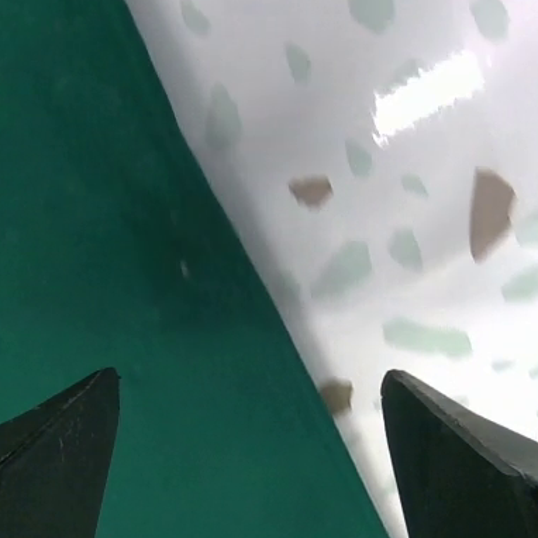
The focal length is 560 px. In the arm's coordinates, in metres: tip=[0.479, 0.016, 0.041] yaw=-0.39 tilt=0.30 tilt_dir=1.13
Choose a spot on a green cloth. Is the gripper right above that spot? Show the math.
Green cloth: at (4, 203)
Where the gripper would land: (249, 326)
Error right in the picture ≈ -0.065 m
Error up in the picture ≈ 0.042 m
Picture right, in the arm's axes = (cos(yaw), sin(yaw)) = (cos(-0.39), sin(-0.39)) = (0.925, -0.380)
Picture up, in the arm's axes = (-sin(yaw), cos(yaw)) = (0.380, 0.925)
Move = error right · picture right + error up · picture up = -0.065 · (0.925, -0.380) + 0.042 · (0.380, 0.925) = (-0.044, 0.064) m
New position = tip + move = (0.479, 0.016) + (-0.044, 0.064) = (0.435, 0.080) m
Distance to move = √((-0.044)² + 0.064²) = 0.078 m
Lined up (within 0.02 m)? 0.078 ≥ 0.02, so no
